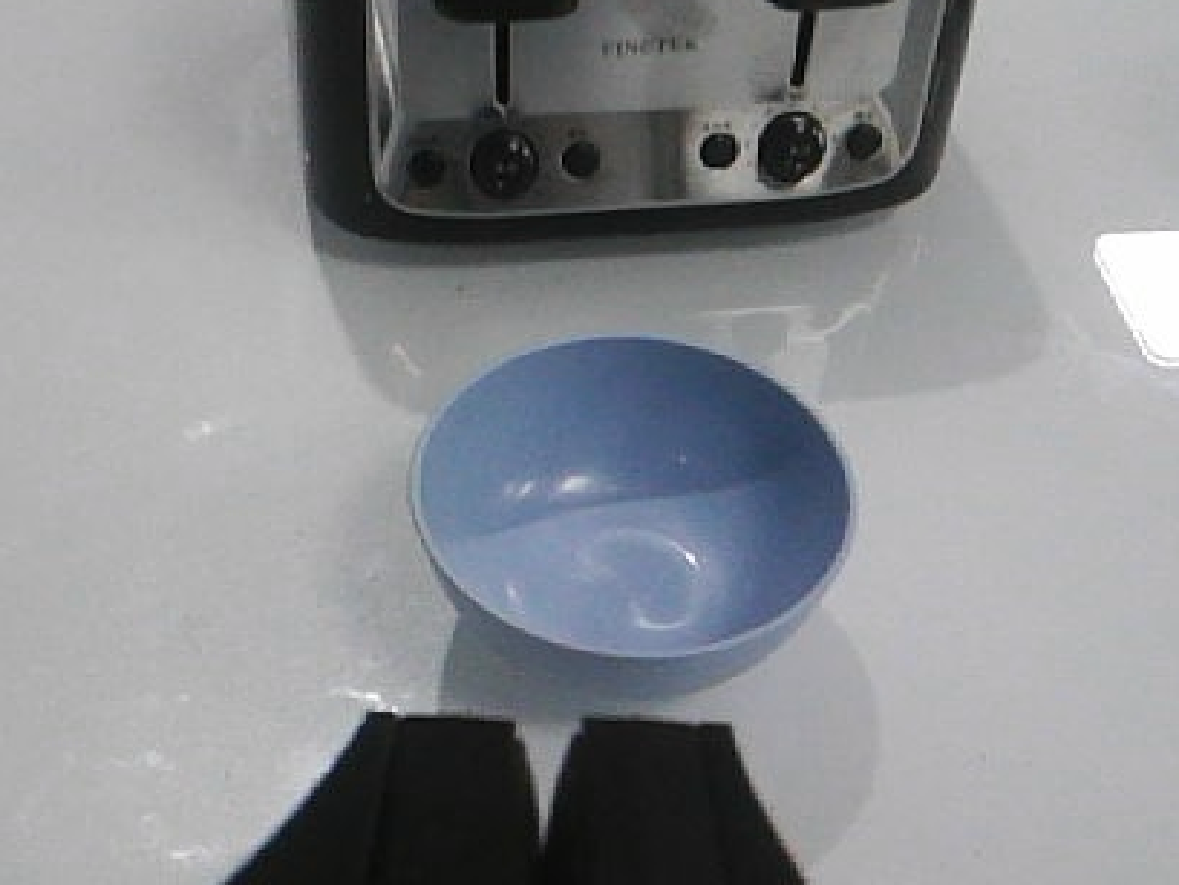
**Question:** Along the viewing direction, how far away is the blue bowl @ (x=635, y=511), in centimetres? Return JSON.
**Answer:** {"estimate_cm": 48.4}

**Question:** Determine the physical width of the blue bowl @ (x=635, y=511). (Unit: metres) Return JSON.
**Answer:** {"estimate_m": 0.131}

